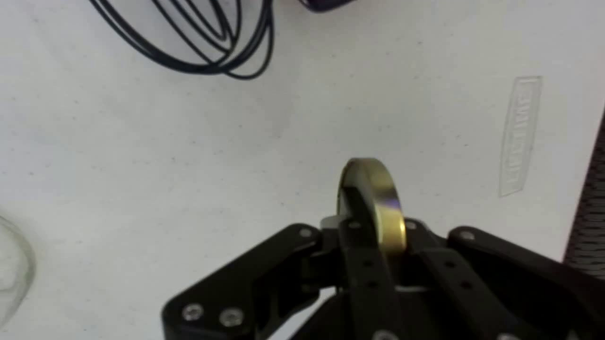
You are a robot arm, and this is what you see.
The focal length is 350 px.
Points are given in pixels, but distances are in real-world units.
- The spot at (148, 114) is how far from the spot at (120, 28)?
- Roughly 0.039 m.
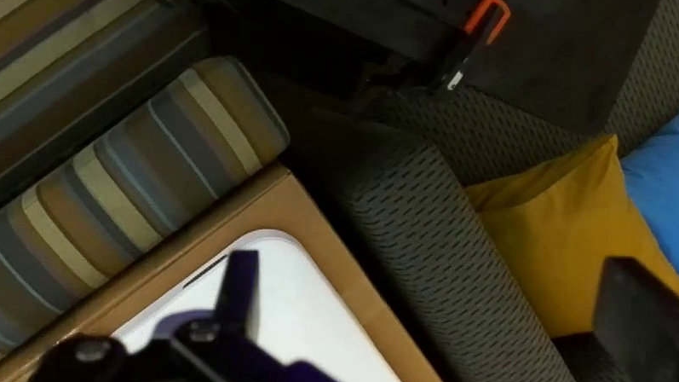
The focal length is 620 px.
- The spot at (584, 124) is how far from the spot at (328, 186)?
- Roughly 0.298 m.
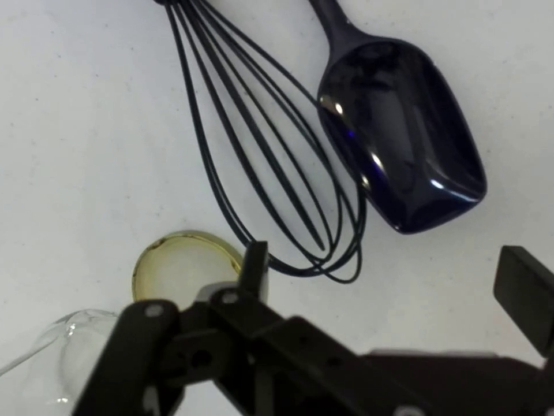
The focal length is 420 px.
- The spot at (407, 304) is how far from the spot at (110, 293)?
- Roughly 0.166 m.
